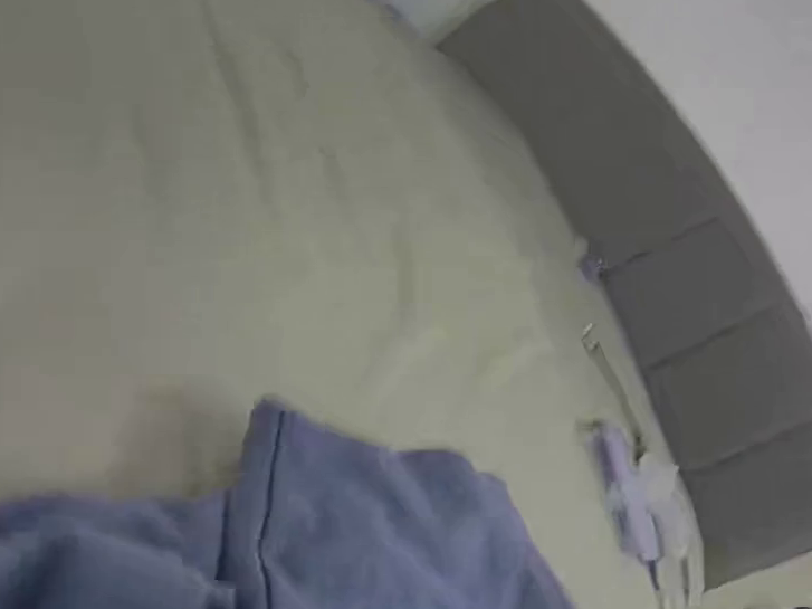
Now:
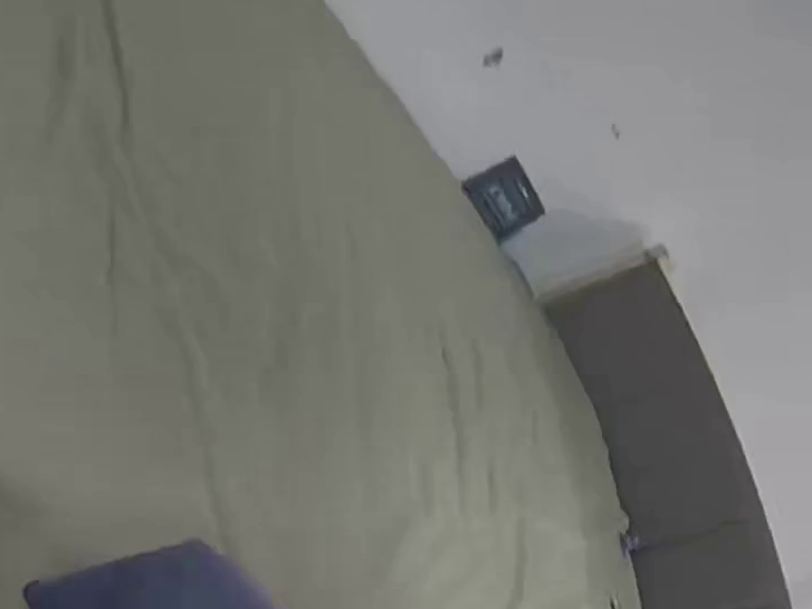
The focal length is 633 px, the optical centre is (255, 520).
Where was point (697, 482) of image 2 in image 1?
[655, 188]
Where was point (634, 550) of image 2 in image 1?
[601, 274]
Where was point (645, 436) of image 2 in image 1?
[582, 151]
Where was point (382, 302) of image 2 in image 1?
out of view
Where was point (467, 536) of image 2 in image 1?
[278, 236]
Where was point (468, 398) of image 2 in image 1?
[270, 83]
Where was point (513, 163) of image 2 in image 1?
out of view
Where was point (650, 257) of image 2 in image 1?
out of view
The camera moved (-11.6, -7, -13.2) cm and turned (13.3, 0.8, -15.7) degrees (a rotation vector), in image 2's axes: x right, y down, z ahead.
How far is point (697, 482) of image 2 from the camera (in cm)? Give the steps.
Match in image 1: (655, 188)
Lens distortion: too large to triangulate
Estimated depth: about 97.8 cm
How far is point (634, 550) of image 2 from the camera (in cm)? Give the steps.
Match in image 1: (601, 274)
Lens distortion: too large to triangulate
Estimated depth: about 100.7 cm
